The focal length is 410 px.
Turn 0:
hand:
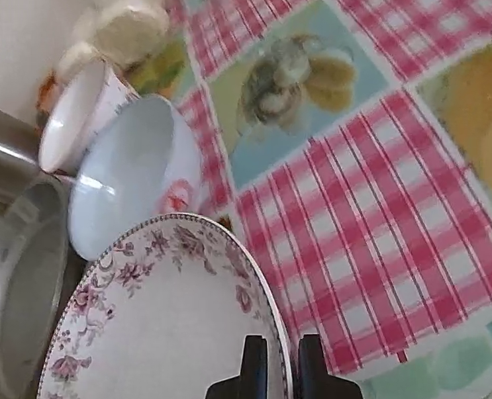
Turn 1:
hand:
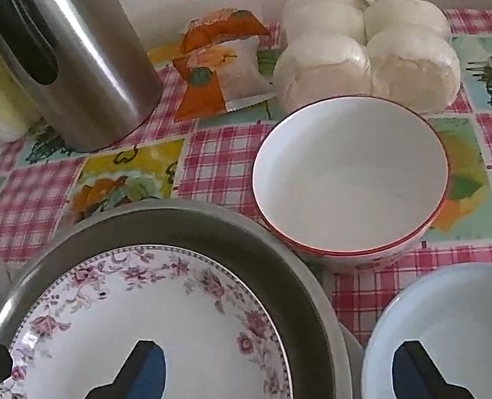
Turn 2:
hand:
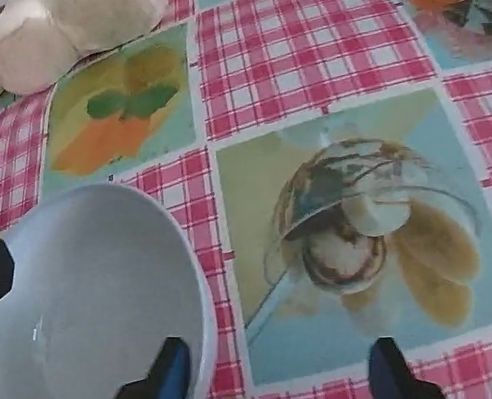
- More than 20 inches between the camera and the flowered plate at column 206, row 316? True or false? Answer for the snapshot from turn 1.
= False
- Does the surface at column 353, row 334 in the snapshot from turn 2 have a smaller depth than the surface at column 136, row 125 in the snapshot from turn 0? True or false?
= True
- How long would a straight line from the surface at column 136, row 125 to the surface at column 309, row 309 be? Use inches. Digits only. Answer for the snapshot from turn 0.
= 7.1
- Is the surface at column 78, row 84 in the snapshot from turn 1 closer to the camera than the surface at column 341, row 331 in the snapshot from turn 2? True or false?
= False
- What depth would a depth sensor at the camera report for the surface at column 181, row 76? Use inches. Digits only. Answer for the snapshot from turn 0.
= 14.0
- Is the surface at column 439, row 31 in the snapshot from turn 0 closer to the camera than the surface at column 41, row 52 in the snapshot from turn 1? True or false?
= True
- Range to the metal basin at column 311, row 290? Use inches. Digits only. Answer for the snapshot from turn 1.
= 7.7
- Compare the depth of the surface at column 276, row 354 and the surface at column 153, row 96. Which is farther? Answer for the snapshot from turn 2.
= surface at column 153, row 96
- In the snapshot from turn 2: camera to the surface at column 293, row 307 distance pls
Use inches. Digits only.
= 6.3
